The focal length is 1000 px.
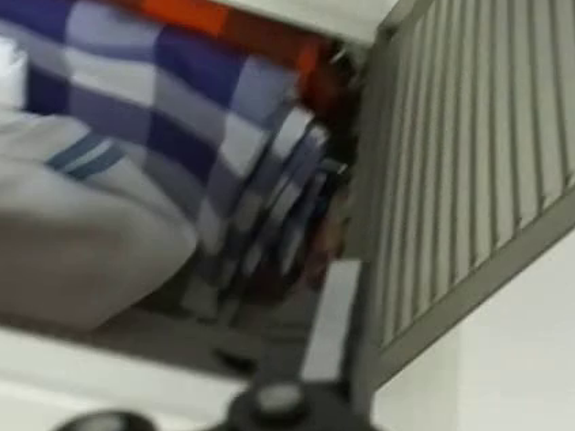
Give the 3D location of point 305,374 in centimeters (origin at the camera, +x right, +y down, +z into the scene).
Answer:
(0.2, 2.0, 12.5)

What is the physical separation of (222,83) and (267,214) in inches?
3.34

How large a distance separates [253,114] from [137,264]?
0.137 metres

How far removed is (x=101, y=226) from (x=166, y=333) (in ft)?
0.278

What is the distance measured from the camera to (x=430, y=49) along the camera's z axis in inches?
16.66

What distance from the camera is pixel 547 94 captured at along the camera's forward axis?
0.324 m

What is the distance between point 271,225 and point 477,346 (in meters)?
0.244

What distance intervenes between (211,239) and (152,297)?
0.068 meters

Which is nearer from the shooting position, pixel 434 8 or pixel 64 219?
pixel 434 8

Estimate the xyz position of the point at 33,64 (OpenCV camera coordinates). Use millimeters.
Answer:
(-129, -79, 548)

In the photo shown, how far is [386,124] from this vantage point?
442 mm

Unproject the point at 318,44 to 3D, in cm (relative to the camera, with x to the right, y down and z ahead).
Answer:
(1.6, -8.3, 48.7)

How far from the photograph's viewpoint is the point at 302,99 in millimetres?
512

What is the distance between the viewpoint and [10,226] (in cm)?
60.8

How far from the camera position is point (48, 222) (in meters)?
0.603

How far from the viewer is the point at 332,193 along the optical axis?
548mm

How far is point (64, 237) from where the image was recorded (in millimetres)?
607

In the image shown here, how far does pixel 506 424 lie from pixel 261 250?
246mm

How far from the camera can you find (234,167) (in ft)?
1.801
